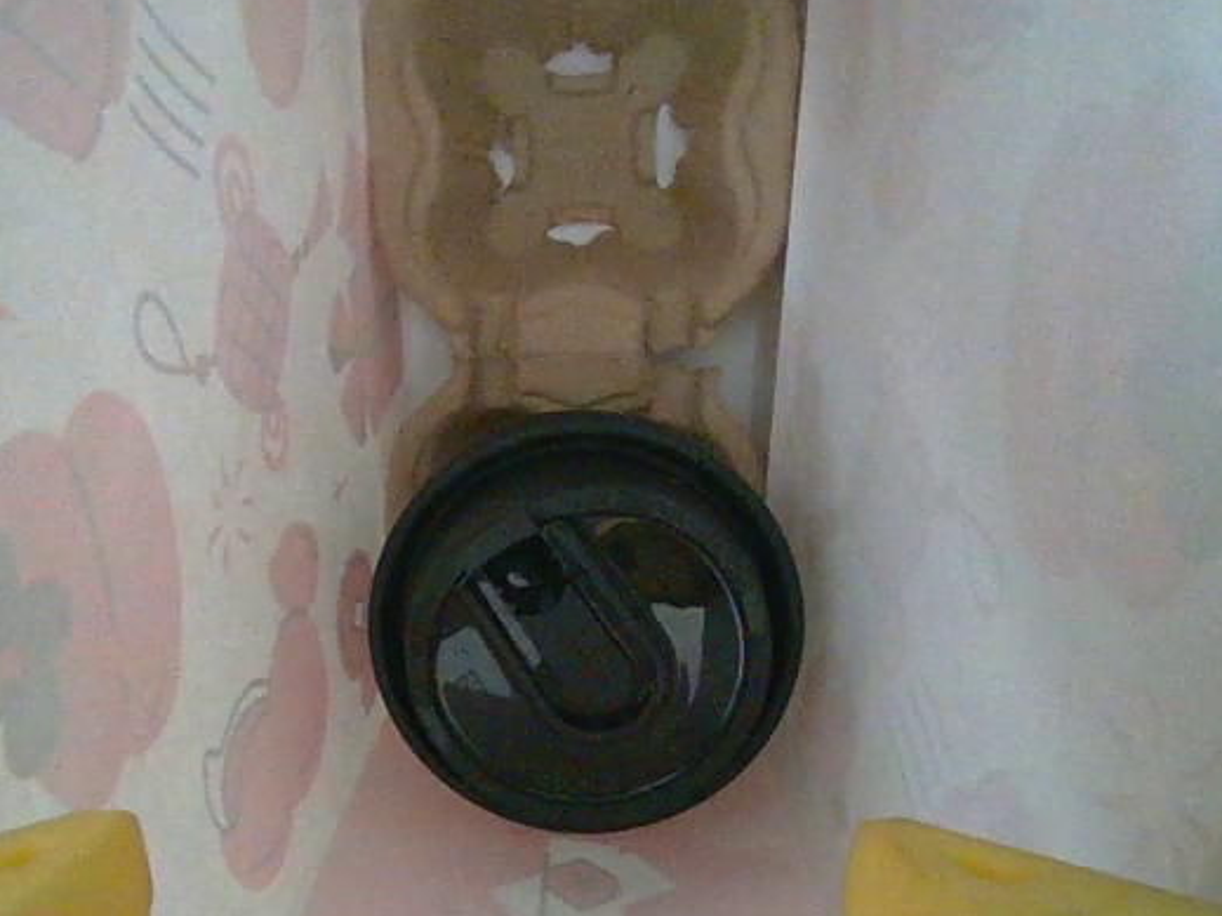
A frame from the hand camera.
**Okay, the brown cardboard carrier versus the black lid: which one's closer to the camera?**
Comparing the brown cardboard carrier with the black lid, the nearer to the camera is the black lid.

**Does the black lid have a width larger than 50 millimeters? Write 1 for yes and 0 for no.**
1

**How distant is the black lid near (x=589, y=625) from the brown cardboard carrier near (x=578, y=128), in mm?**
The distance separating the brown cardboard carrier and the black lid is roughly 167 millimeters.

